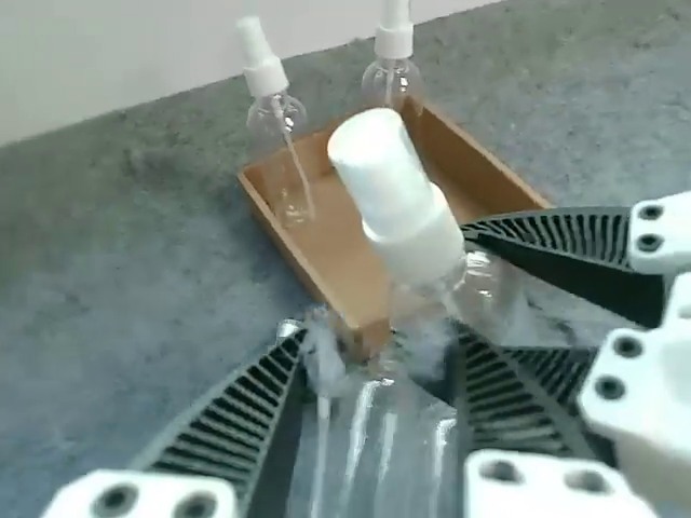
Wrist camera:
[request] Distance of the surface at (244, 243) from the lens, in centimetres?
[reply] ~34.4 centimetres
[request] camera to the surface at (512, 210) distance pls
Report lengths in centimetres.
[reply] ~33.5 centimetres
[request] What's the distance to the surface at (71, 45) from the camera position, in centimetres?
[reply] ~40.5 centimetres
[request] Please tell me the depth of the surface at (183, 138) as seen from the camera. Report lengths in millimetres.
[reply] ~402 millimetres
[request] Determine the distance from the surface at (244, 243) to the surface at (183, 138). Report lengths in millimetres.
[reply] ~122 millimetres
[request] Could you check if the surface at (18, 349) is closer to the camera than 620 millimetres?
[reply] yes
